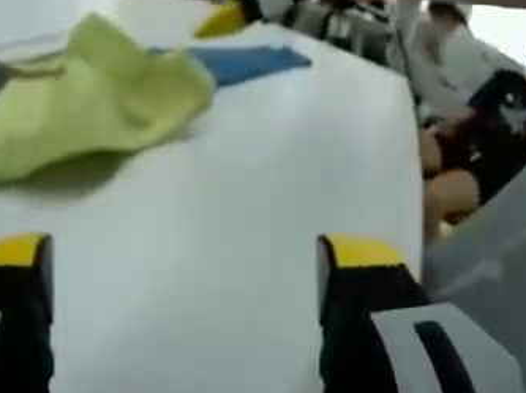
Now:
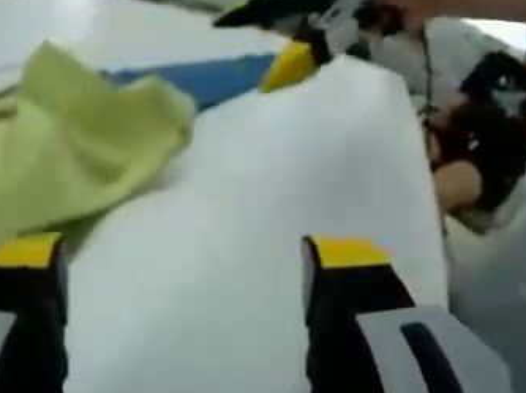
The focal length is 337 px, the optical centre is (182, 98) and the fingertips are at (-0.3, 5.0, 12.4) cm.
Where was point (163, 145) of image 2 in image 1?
[187, 106]
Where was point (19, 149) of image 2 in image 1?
[65, 98]
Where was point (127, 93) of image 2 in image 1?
[160, 62]
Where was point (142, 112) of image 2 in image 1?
[173, 78]
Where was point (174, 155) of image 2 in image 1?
[194, 116]
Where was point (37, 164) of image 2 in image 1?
[80, 110]
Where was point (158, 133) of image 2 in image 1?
[184, 96]
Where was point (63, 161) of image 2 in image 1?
[105, 107]
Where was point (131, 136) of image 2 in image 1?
[161, 96]
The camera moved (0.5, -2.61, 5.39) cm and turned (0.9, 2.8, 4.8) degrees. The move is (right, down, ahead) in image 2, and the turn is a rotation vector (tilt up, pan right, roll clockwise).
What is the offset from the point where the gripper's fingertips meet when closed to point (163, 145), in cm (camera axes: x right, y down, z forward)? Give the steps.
In image 1: (187, 106)
Lens distortion: small
Corrected for the turn = (187, 106) rotated by (-0.9, -2.8, -4.8) degrees = (171, 112)
Parallax in y = 112 - 145 = -33 px
Pixels from centre = 112 - 98 = 14 px
Depth = (focal length × move down - pixels from centre × move ahead) / parallax = (337 × (-2.61) - 14 × 5.39) / (-33) = (-879.57 - 75.46) / (-33) = -955.03 / (-33) = 28.9 cm
Right of the camera = (x - centre x) × depth / focal length = (163 - 182) × 28.9 / 337 = -1.6 cm
Down from the camera = (y - centre y) × depth / focal length = (145 - 98) × 28.9 / 337 = 4.0 cm
Offset = (right, down, depth) - fingertips = (-1.6, 4.0, 28.9) - (-0.3, 5.0, 12.4) = (-1.3, -1.0, 16.5) cm
Between the fingers? no
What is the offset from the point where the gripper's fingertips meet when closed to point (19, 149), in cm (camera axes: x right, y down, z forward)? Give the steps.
In image 1: (65, 98)
Lens distortion: too large to triangulate
Depth ≈ 20.9 cm
Right of the camera ≈ -11.1 cm
Down from the camera ≈ 3.5 cm
Offset = (right, down, depth) - fingertips = (-11.1, 3.5, 20.9) - (-0.3, 5.0, 12.4) = (-10.8, -1.5, 8.5) cm
Between the fingers? no
